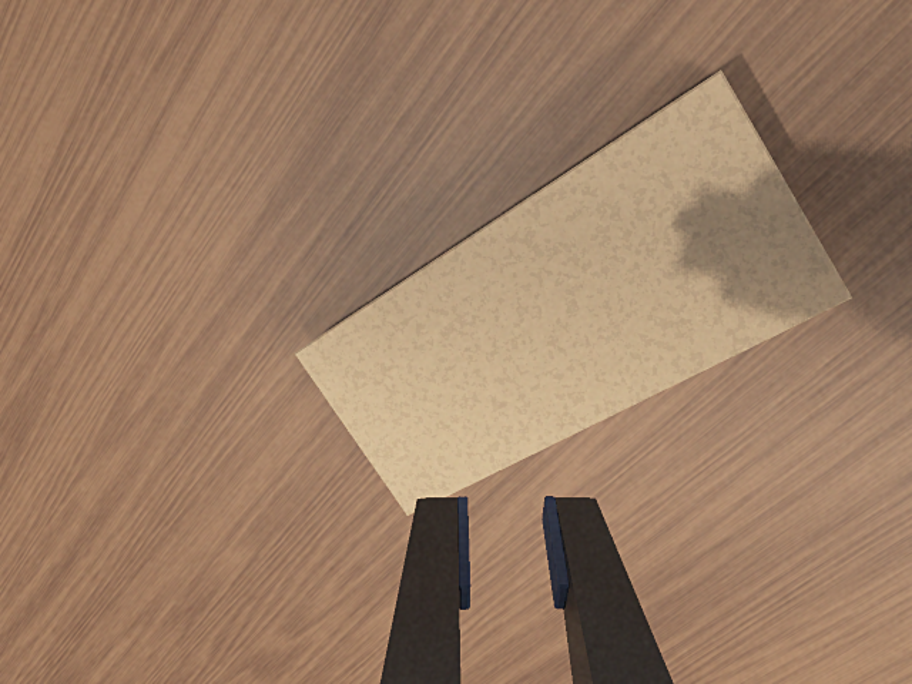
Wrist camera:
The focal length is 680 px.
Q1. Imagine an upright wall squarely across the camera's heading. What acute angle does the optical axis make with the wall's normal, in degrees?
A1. ~66 deg

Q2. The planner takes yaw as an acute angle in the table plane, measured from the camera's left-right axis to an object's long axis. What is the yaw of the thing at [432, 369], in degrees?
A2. ~35 deg

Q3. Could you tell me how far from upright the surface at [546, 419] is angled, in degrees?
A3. ~90 deg

